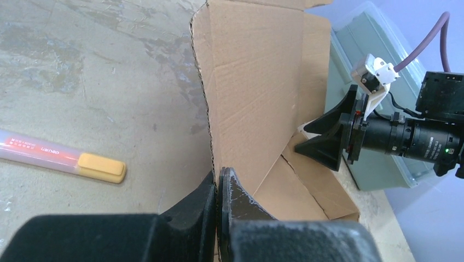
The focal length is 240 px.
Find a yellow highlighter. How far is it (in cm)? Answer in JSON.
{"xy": [24, 149], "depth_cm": 20.5}
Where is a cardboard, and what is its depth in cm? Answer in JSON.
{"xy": [261, 42], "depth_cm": 20.1}
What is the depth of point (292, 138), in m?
0.416
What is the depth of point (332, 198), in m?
0.426
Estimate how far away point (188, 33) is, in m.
0.431
